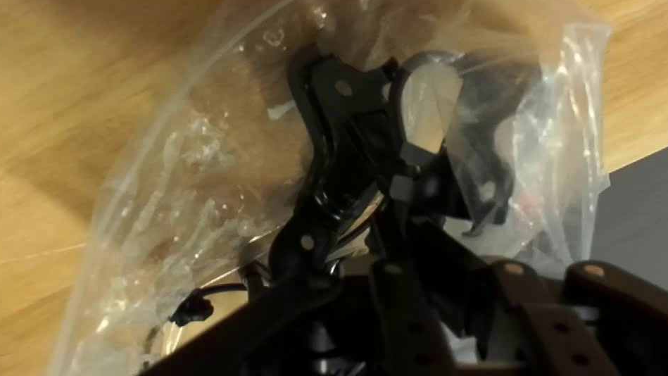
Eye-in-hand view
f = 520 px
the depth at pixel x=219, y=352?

9.4 cm

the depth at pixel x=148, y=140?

18.5 cm

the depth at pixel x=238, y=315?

10.6 cm

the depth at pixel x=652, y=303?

11.3 cm

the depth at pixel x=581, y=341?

9.3 cm

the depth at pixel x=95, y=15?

14.3 cm

